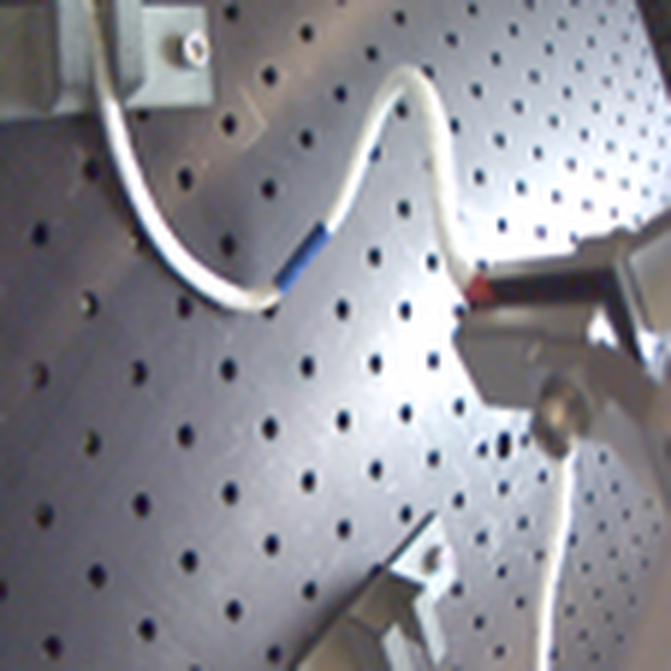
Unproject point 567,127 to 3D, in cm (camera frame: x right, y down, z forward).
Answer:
(14.2, -9.6, 35.8)

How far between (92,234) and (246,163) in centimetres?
6.4

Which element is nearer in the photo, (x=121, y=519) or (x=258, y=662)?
(x=121, y=519)

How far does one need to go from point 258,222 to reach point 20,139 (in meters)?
0.092

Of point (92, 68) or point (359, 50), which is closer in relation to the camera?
point (92, 68)

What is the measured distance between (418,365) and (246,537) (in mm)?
101

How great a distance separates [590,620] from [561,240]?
19.2 cm

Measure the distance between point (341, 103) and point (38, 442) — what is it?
15.8cm

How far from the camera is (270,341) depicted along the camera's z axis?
23.9 cm

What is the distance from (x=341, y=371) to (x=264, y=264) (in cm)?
4.9

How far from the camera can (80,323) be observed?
196 millimetres

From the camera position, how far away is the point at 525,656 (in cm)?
33.6

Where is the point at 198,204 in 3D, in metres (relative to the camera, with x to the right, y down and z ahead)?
(-0.049, -0.036, 0.221)

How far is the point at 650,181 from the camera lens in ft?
1.401

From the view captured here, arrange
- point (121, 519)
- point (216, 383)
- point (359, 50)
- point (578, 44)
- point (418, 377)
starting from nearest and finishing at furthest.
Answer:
1. point (121, 519)
2. point (216, 383)
3. point (359, 50)
4. point (418, 377)
5. point (578, 44)

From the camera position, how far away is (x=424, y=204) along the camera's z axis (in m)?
0.287

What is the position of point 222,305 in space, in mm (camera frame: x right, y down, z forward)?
(-41, -8, 227)

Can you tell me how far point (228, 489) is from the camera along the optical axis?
24.4cm

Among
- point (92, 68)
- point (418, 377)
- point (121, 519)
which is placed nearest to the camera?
point (92, 68)

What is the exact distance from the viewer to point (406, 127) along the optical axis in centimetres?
28.0

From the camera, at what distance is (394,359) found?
27.6 centimetres

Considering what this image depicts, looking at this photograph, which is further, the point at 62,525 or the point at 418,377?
the point at 418,377

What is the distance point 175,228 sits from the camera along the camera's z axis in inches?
8.50
